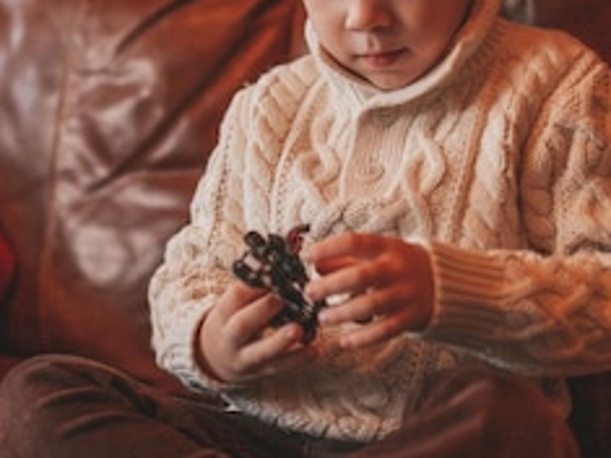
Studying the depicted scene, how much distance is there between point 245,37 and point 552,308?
0.68 meters

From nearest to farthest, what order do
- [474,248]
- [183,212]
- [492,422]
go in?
[492,422]
[474,248]
[183,212]

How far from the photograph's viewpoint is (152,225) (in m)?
1.86

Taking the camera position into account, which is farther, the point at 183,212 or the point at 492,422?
the point at 183,212

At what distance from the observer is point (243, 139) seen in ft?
5.14

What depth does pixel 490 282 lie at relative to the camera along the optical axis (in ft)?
4.14

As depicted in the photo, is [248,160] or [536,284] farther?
[248,160]

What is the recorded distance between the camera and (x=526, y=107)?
140cm

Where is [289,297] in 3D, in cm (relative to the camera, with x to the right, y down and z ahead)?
(-1, 5, 128)

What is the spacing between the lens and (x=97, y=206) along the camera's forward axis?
1.93 metres

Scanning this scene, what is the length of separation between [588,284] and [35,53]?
98 cm

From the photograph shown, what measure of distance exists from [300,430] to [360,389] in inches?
2.6

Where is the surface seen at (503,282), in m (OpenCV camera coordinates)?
(0.15, 0.04, 1.27)

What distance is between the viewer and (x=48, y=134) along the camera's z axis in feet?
6.59

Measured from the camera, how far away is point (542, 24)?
1.54 meters

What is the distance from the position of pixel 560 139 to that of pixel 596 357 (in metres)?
0.19

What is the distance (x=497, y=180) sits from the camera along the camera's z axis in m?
1.38

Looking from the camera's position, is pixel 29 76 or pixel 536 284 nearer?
pixel 536 284

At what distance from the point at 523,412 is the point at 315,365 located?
0.98ft

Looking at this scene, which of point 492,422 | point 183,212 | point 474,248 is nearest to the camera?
point 492,422

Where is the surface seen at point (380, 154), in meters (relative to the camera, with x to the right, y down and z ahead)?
(0.07, -0.07, 1.46)

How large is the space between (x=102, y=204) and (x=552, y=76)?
693 millimetres

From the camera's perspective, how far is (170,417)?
1406 millimetres
